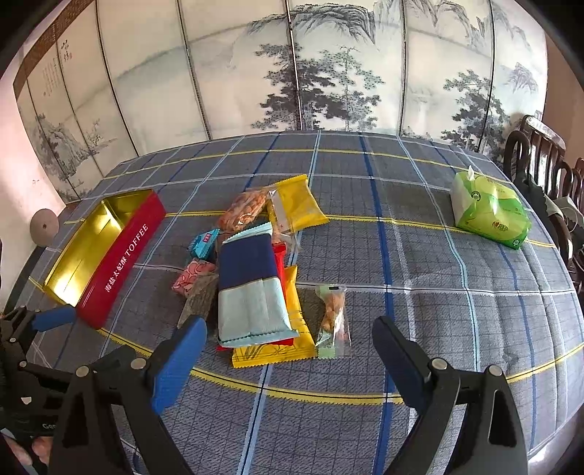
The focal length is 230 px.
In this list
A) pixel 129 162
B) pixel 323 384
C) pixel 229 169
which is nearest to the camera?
pixel 323 384

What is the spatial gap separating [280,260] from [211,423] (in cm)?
16.5

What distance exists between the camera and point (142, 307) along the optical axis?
223mm

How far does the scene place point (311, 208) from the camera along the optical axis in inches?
11.02

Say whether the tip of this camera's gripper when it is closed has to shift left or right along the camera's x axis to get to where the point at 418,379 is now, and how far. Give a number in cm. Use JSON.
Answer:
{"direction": "right", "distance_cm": 4.6}

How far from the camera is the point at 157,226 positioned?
32.1 centimetres

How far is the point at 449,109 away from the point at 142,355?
4.371 feet

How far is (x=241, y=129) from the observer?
96.9 centimetres

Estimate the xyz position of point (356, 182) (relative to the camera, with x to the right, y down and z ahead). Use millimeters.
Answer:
(110, -112, 338)

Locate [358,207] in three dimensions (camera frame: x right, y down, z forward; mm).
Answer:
(98, -62, 298)

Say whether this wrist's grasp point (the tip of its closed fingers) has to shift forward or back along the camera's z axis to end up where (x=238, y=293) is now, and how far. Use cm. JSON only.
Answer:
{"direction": "forward", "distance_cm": 4.3}

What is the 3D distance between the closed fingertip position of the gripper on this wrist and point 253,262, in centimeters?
7.6

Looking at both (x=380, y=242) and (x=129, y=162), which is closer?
(x=380, y=242)

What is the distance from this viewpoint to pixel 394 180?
339mm

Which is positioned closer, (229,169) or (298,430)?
(298,430)

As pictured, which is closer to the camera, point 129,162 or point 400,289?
point 400,289

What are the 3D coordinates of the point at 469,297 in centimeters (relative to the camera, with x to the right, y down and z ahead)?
(20.1, 4.9, 18.4)

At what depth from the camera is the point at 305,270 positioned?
0.24 m

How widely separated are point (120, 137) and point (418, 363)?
155.3 centimetres

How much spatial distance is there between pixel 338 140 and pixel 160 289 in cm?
46.8

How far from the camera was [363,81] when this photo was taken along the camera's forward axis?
0.72m

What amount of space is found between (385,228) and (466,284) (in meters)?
0.13

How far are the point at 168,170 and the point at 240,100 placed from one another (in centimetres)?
62.1

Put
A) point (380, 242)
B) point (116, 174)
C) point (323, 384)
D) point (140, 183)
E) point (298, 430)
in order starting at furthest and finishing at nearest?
1. point (116, 174)
2. point (140, 183)
3. point (380, 242)
4. point (323, 384)
5. point (298, 430)

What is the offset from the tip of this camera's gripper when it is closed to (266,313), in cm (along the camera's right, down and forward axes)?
(-1.6, 0.7, 2.5)

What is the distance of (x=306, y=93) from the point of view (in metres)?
0.78

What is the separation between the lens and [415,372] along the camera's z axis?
0.06 metres
